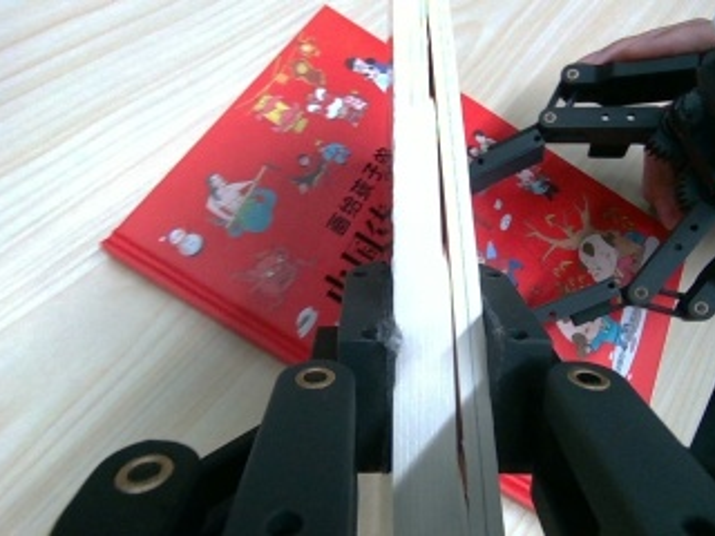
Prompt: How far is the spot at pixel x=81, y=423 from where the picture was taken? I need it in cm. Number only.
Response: 18.1

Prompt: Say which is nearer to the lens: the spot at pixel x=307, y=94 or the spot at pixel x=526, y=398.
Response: spot at pixel x=526, y=398

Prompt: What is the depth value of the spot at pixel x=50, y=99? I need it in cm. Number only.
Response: 22.3

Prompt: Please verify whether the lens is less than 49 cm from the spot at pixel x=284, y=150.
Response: yes

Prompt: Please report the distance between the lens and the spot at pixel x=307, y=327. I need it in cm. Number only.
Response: 20.2

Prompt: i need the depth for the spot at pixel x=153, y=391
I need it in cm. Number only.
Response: 19.0

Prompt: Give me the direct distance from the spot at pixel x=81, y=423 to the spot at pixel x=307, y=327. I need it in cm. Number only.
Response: 8.9

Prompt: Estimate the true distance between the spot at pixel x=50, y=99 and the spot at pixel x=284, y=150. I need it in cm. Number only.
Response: 10.7

